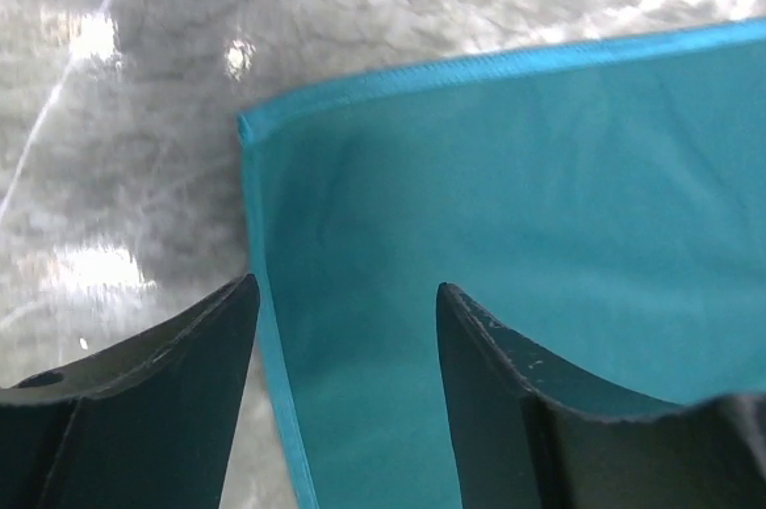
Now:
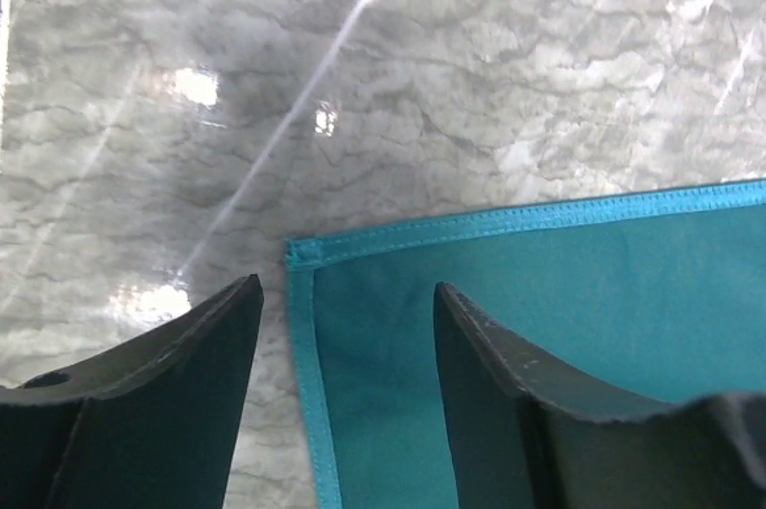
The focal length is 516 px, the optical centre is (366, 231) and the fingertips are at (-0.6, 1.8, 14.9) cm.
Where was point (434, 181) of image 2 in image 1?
[303, 15]
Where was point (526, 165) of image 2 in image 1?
out of view
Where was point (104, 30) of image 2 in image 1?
out of view
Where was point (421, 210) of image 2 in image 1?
[292, 47]
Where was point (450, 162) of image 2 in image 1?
out of view
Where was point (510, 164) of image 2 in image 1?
out of view
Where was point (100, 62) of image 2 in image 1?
out of view
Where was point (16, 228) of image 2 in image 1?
out of view
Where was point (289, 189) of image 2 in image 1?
[149, 25]
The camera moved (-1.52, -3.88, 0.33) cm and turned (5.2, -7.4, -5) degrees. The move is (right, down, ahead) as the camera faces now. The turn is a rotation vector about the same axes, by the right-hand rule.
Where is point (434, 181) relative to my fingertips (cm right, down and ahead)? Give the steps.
Same point in image 1: (303, 15)
Lens distortion: small
With the camera's turn undone = (303, 15) rotated by (-5.2, 7.4, 5) degrees = (387, 67)
Parallax in y = 67 − 181 = -114 px
Pixels from centre = 67 − 231 = -164 px
Depth = (focal length × move down − pixels from centre × move ahead) / parallax = (516 × (-3.88) − (-164) × 0.33) / (-114) = (-2002.08 − (-54.12)) / (-114) = -1947.96 / (-114) = 17.1 cm
Right of the camera = (x − centre x) × depth / focal length = (434 − 366) × 17.1 / 516 = 2.3 cm
Down from the camera = (y − centre y) × depth / focal length = (181 − 231) × 17.1 / 516 = -1.7 cm
Offset = (right, down, depth) − fingertips = (2.3, -1.7, 17.1) − (-0.6, 1.8, 14.9) = (2.9, -3.5, 2.2) cm
Between the fingers? no
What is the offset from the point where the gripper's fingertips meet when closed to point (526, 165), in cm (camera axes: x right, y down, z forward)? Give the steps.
Same point in image 1: out of view, so can't triangulate
Depth by eye ≈ 17.4 cm
Right of the camera = (x − centre x) × depth / focal length = (526 − 366) × 17.4 / 516 = 5.4 cm
Down from the camera = (y − centre y) × depth / focal length = (165 − 231) × 17.4 / 516 = -2.2 cm
Offset = (right, down, depth) − fingertips = (5.4, -2.2, 17.4) − (-0.6, 1.8, 14.9) = (6.0, -4.0, 2.5) cm
Between the fingers? no
